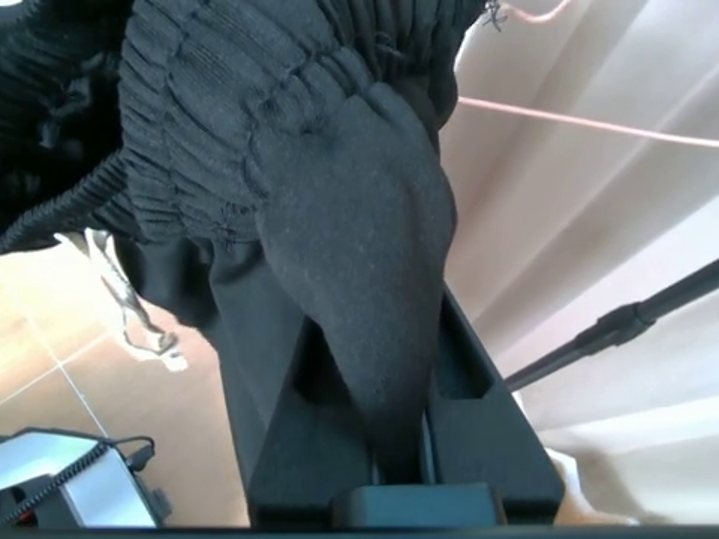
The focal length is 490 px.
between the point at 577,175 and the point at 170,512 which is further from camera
the point at 170,512
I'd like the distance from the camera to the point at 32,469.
779 mm
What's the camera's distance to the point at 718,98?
566 mm
